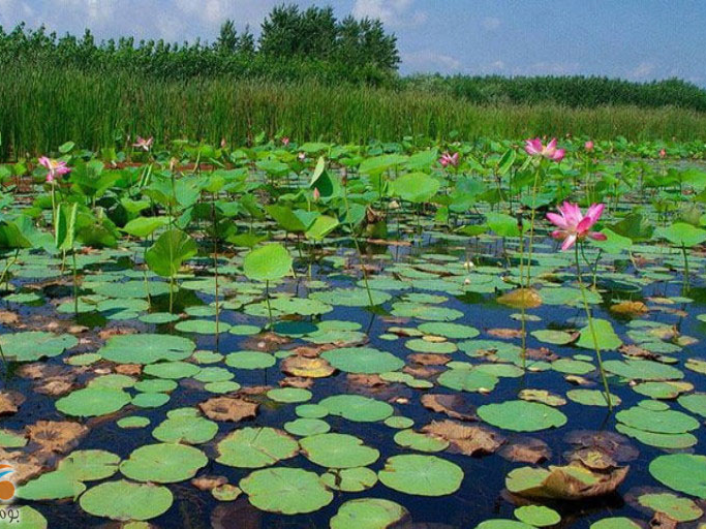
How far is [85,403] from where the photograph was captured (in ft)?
4.75

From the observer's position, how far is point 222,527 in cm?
105

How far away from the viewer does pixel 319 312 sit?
220 centimetres

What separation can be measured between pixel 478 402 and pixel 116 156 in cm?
429

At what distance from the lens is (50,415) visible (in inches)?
55.5

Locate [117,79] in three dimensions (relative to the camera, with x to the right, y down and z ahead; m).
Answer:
(-2.71, -2.13, 8.10)

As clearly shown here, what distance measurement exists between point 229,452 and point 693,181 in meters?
3.85

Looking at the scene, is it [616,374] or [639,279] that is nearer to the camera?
[616,374]

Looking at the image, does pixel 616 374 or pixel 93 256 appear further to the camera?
pixel 93 256

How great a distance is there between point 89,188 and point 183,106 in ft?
15.2

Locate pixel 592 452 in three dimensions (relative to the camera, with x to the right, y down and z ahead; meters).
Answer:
(0.44, 0.35, 1.33)

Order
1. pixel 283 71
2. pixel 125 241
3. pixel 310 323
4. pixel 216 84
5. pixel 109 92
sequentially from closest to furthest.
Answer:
pixel 310 323, pixel 125 241, pixel 109 92, pixel 216 84, pixel 283 71

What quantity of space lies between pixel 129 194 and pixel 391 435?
2.69 meters

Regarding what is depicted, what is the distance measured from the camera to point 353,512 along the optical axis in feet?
3.60

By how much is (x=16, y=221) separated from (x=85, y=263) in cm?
45

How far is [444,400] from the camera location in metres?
1.56

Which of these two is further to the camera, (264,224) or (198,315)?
(264,224)

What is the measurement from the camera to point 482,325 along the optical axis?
215cm

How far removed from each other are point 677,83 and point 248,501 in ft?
123

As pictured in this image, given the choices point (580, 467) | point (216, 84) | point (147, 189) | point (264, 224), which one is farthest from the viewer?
point (216, 84)

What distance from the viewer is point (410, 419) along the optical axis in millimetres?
1454

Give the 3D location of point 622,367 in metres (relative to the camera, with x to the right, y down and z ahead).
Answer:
(0.67, 0.26, 1.80)

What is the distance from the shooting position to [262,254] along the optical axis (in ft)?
6.88
